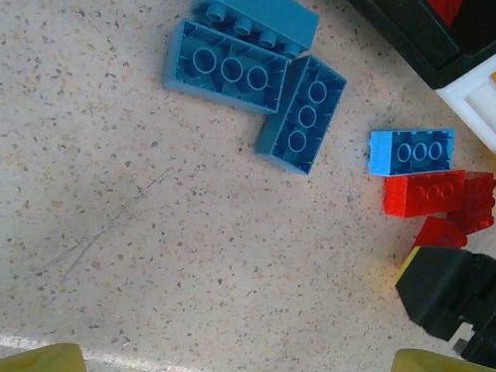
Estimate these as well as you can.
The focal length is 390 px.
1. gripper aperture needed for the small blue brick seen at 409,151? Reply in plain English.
Around 0.031 meters, I'd say.
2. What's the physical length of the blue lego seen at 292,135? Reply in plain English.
I'd guess 0.066 meters.
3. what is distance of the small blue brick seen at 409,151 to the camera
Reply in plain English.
Around 0.272 meters.
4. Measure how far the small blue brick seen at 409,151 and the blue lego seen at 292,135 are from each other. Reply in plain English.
Roughly 0.094 meters in a straight line.
